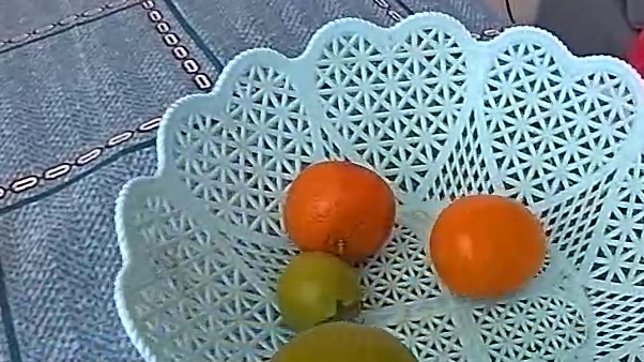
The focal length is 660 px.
Query: I'm trying to figure out the layout here. Is the oval orange fruit at column 488, row 244 on the left or the right of the light blue basket at column 637, row 361 in the photo?
Result: left
Query: Based on the image, is the oval orange fruit at column 488, row 244 more than 60 mm across?
Result: no
Query: Which way, up or down in the image, would the light blue basket at column 637, row 361 have to slide to end up at the oval orange fruit at column 488, row 244?
Result: up
